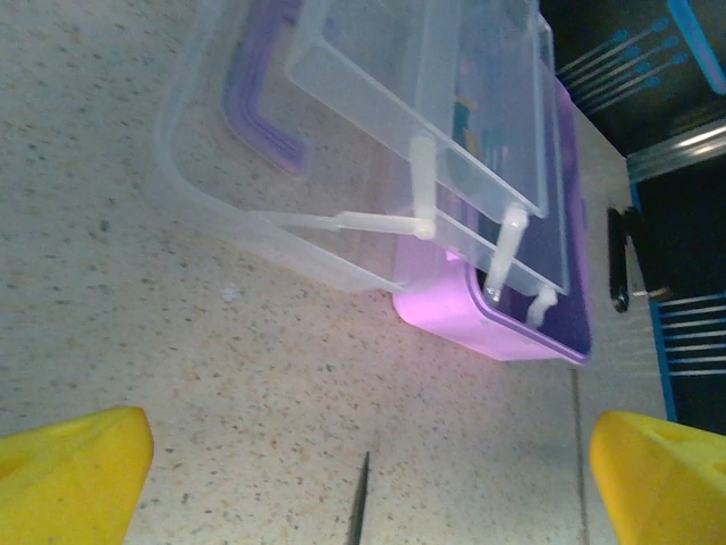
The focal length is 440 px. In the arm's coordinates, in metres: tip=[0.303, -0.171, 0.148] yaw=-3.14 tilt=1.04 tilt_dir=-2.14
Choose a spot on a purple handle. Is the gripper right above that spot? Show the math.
Purple handle: at (278, 147)
Spot straight below the gripper: (155, 427)
Error right in the picture ≈ 0.042 m
Error up in the picture ≈ 0.156 m
Picture right, in the arm's axes = (cos(yaw), sin(yaw)) = (cos(-3.14), sin(-3.14)) = (-1.000, -0.002)
Picture up, in the arm's axes = (-sin(yaw), cos(yaw)) = (0.002, -1.000)
Move = error right × picture right + error up × picture up = 0.042 × (-1.000, -0.002) + 0.156 × (0.002, -1.000) = (-0.042, -0.156) m
New position = tip + move = (0.303, -0.171) + (-0.042, -0.156) = (0.261, -0.327) m
Length of the move = √((-0.042)² + (-0.156)²) = 0.162 m
Lined up (within 0.02 m)? 0.162 ≥ 0.02, so no
